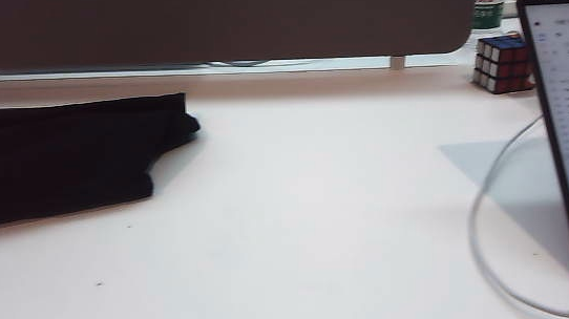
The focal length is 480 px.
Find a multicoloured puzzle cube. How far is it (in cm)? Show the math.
Position in the image: (502, 71)
Edges: (497, 37), (505, 92)
Apparent size = √((505 − 497)² + (92 − 37)²) = 56 px
Physical size ≈ 7.2 cm
Depth = focal length × physical size ÷ apparent size = 480 × 7.2 ÷ 56 = 61.7 cm
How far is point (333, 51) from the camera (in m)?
0.721
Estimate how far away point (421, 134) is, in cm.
53.4
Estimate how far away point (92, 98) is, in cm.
67.6
